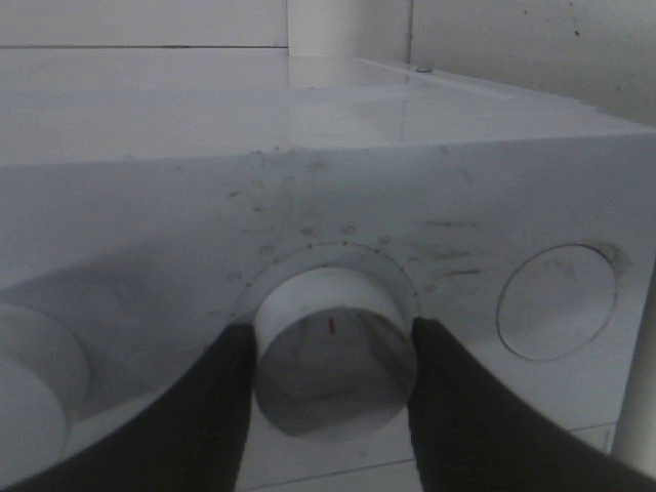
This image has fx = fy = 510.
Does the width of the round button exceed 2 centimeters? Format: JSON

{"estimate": true}

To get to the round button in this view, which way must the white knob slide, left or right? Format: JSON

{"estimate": "right"}

